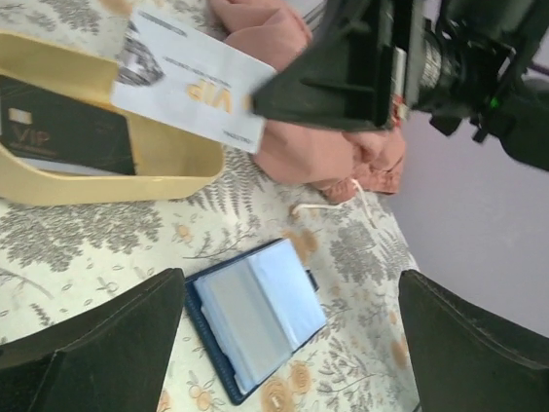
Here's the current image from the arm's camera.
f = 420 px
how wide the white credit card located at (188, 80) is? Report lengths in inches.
Best guess: 2.8 in.
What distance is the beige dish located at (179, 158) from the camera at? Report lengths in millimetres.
Its depth is about 376 mm.
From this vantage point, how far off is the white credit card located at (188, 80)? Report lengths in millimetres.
I'd say 222 mm.
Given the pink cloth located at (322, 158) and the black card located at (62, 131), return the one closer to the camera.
I'd say the black card.
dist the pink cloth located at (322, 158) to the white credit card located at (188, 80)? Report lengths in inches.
Best guess: 11.7 in.
